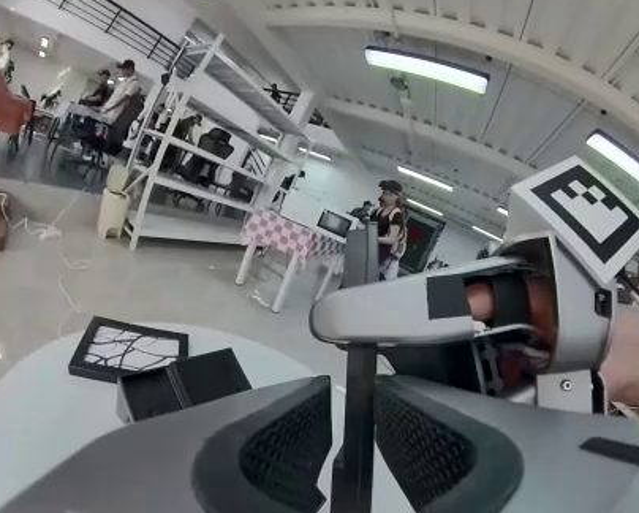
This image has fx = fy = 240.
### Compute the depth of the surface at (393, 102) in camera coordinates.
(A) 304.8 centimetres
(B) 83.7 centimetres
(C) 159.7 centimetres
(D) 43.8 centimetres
(A) 304.8 centimetres

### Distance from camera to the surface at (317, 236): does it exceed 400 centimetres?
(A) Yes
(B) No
(B) No

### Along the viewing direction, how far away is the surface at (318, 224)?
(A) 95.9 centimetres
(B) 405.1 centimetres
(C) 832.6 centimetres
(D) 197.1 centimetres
(D) 197.1 centimetres

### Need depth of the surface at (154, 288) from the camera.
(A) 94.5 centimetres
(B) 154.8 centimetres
(B) 154.8 centimetres

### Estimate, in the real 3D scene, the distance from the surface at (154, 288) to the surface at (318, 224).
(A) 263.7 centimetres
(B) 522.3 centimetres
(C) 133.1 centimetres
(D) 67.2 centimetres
(C) 133.1 centimetres

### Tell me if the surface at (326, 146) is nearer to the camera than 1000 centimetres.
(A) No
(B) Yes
(B) Yes

